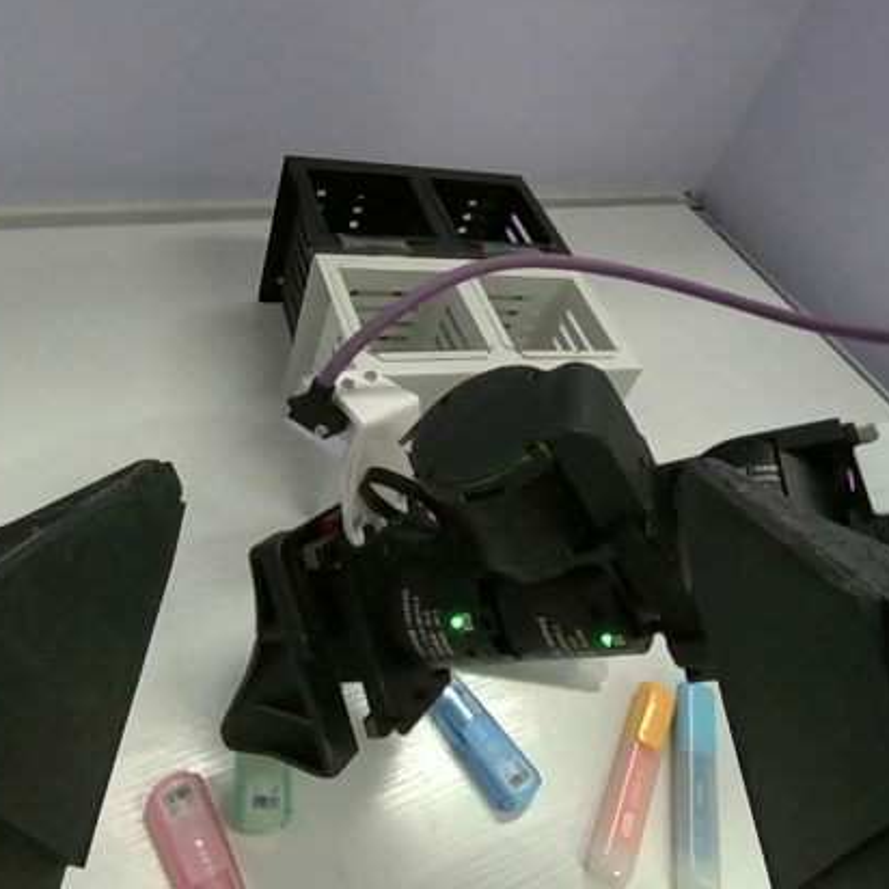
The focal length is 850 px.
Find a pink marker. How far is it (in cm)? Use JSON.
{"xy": [190, 846], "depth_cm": 37.0}
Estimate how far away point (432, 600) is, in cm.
33.3
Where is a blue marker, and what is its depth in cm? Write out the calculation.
Pixel: (508, 780)
Edge pixels: (464, 764), (505, 731)
Size in pixels = √((505 - 464)² + (764 - 731)²) = 53 px
Physical size ≈ 2.7 cm
Distance from the camera = focal length × physical size / size in pixels = 850 × 2.7 / 53 = 43.3 cm
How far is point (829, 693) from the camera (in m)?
0.092
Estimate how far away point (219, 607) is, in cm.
46.7
